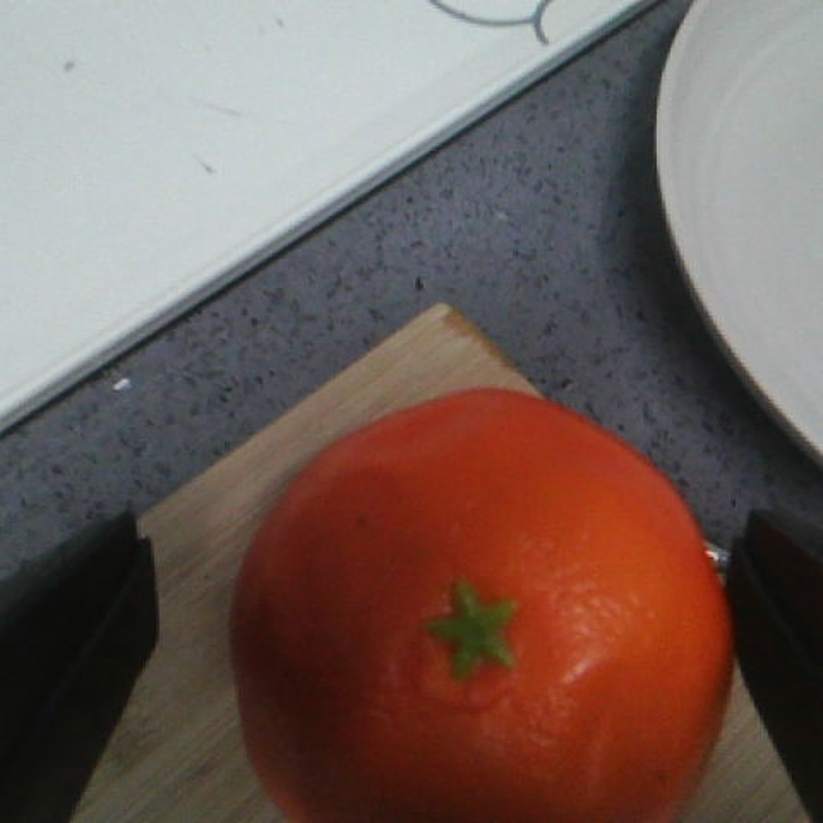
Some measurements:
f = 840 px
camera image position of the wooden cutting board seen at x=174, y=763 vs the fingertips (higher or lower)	Lower.
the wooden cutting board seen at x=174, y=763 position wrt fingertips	Left: 1.7 inches, down: 1.4 inches, forward: 0.4 inches.
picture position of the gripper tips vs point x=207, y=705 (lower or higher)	Higher.
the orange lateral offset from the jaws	Right: 0.2 inches.
